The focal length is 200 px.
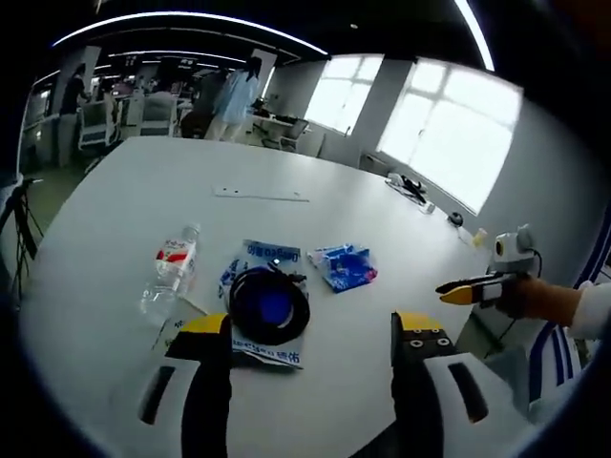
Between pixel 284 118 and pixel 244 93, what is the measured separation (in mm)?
1565

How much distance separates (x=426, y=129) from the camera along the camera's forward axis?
7.211 ft

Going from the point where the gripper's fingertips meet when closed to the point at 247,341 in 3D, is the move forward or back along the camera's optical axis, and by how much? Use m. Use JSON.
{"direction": "forward", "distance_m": 0.082}

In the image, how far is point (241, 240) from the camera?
0.37 meters

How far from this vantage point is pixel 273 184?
0.64 metres

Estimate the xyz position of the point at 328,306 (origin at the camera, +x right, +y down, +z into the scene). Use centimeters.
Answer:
(2.8, 13.0, 31.0)

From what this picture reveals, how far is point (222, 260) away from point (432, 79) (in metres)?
3.35

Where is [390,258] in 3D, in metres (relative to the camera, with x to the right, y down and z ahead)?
(0.216, 0.085, 0.518)

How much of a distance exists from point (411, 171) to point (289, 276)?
2.67 m

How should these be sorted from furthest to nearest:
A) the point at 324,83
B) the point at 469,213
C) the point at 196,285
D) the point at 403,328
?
1. the point at 324,83
2. the point at 469,213
3. the point at 196,285
4. the point at 403,328

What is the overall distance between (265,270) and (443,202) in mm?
2459

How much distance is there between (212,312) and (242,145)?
0.94m

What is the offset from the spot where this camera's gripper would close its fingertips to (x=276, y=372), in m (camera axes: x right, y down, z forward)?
(-0.040, 0.122, 0.066)

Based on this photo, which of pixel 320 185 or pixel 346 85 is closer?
pixel 320 185

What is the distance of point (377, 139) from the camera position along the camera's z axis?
2.88m

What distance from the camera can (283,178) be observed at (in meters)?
0.72

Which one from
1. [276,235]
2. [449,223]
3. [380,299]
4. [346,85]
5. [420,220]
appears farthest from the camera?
[346,85]

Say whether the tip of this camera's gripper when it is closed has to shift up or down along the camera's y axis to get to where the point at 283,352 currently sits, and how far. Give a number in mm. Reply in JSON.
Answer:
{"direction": "down", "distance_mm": 104}

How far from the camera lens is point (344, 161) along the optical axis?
11.372ft

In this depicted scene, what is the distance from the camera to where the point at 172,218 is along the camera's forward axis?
338mm

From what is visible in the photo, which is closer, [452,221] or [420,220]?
[420,220]

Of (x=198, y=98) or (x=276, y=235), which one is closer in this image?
(x=276, y=235)

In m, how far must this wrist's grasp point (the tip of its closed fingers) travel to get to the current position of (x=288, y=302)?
0.16

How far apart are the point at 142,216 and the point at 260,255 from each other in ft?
0.88

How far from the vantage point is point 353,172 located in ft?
4.33

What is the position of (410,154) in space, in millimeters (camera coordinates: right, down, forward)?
(1374, -1021, 2451)

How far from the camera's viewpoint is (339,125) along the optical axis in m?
3.60
